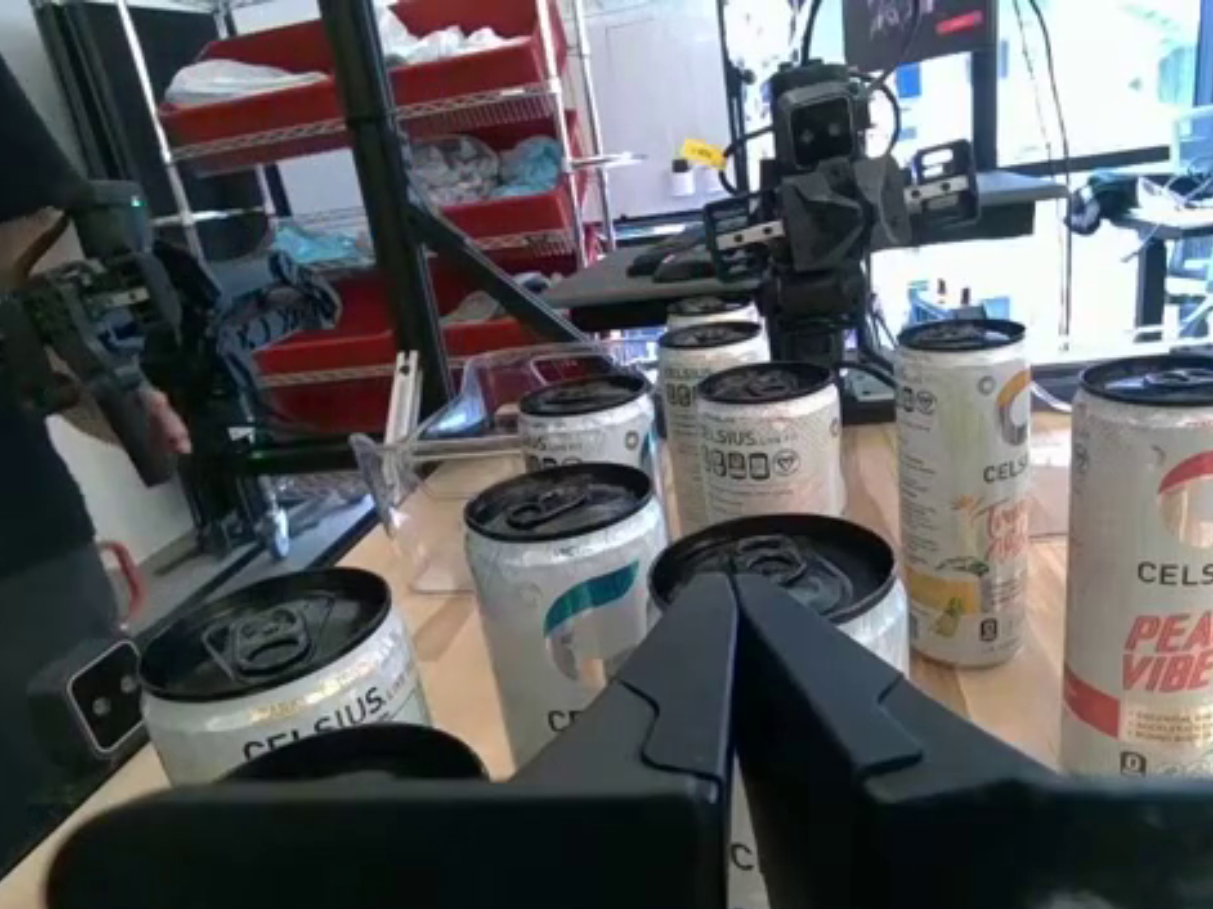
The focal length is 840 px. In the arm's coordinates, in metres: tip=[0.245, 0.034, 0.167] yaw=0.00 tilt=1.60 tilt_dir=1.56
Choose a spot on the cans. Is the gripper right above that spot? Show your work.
Cans: pixel (773, 552)
Where the gripper would land: below the picture
Gap right in the picture ≈ 0.013 m
Gap up in the picture ≈ 0.078 m
Picture right, in the arm's axes = (cos(yaw), sin(yaw)) = (cos(0.00), sin(0.00)) = (1.000, 0.000)
Picture up, in the arm's axes = (-sin(yaw), cos(yaw)) = (0.000, 1.000)
Move = gap right * picture right + gap up * picture up = 0.013 * (1.000, 0.000) + 0.078 * (0.000, 1.000) = (0.013, 0.078) m
New position = tip + move = (0.245, 0.034) + (0.013, 0.078) = (0.258, 0.112) m
Length of the move = sqrt(0.013^2 + 0.078^2) = 0.079 m
Lined up (within 0.02 m)? 0.079 >= 0.02, so no
